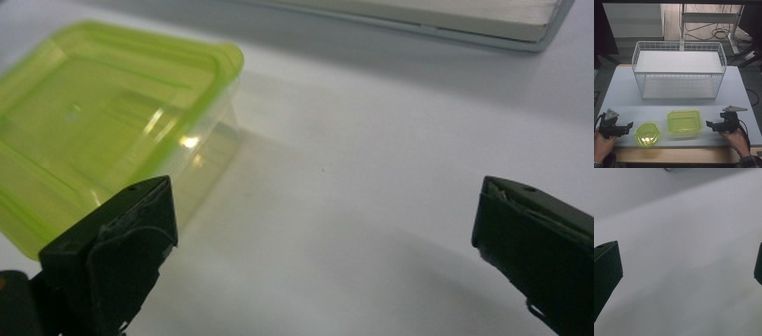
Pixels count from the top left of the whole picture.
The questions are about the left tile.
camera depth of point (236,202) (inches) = 6.1
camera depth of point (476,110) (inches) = 5.9
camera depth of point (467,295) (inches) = 4.4
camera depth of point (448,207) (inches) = 5.1
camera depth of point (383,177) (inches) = 5.7
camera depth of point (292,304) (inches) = 4.9
